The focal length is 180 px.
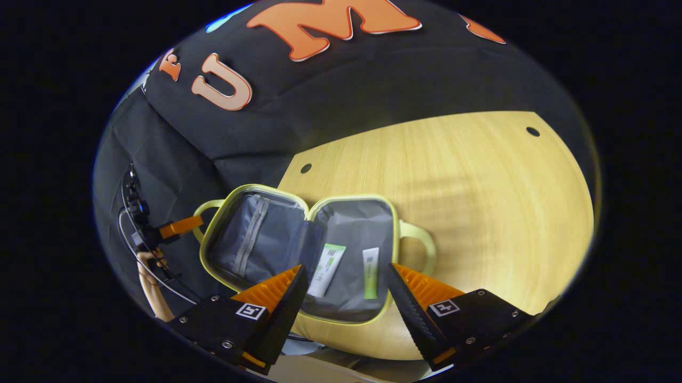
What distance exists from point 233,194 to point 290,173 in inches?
14.03

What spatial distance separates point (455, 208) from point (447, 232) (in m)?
0.063

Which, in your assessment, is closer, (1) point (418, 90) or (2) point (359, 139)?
(1) point (418, 90)

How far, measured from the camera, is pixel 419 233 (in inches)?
11.10

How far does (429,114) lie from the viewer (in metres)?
0.455

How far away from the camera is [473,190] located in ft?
0.996

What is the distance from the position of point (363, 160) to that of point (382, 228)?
0.283m

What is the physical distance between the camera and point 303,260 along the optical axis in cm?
34.5

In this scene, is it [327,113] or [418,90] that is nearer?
[418,90]

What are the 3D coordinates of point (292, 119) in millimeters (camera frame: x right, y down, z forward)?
(-181, -322, 565)

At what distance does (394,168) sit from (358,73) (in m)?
0.330

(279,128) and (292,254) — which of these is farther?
(279,128)

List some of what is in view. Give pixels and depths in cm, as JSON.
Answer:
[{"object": "wooden table", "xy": [479, 202], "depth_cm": 28.2}, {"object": "yellow-green suitcase", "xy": [298, 255], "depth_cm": 34.4}, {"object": "larger white-and-green tube", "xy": [326, 263], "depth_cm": 35.5}, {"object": "smaller tube", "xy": [370, 265], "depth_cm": 31.0}]

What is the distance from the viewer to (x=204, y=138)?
0.589m

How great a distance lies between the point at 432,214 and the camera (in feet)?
1.091

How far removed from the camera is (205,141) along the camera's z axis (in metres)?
0.607

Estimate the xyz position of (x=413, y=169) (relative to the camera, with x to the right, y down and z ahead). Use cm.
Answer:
(19.0, -8.0, 42.6)

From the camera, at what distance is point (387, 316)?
0.246m
